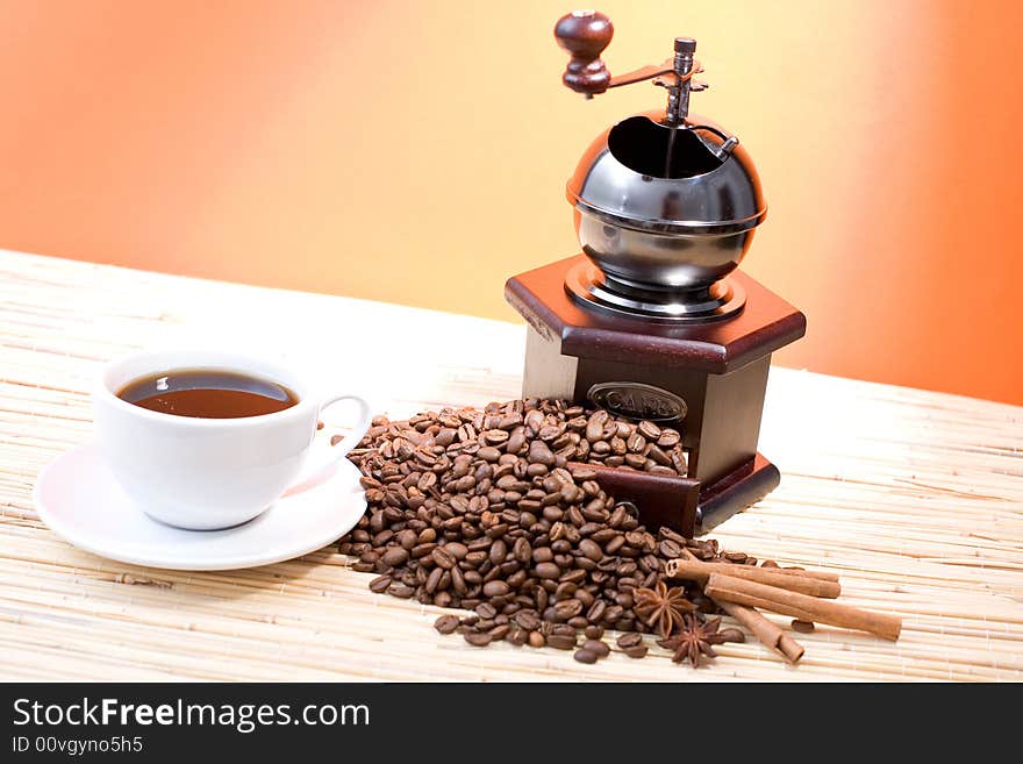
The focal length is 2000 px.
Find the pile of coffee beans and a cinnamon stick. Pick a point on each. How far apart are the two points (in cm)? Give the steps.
Pile of coffee beans: at (516, 522), depth ≈ 85.2 cm
Cinnamon stick: at (801, 606), depth ≈ 85.7 cm
Gap across the image ≈ 12.8 cm
Depth gap = 85.7 - 85.2 = 0.5 cm
Distance = √(gap across the image² + depth gap²) = √(12.8² + 0.5²) = 12.8 cm
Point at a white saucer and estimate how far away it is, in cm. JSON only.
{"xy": [177, 548], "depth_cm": 83.8}
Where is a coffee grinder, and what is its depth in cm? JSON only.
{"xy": [663, 290], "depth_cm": 93.0}
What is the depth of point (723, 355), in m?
0.893
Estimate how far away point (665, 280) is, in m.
0.926
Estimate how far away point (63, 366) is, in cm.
103.8
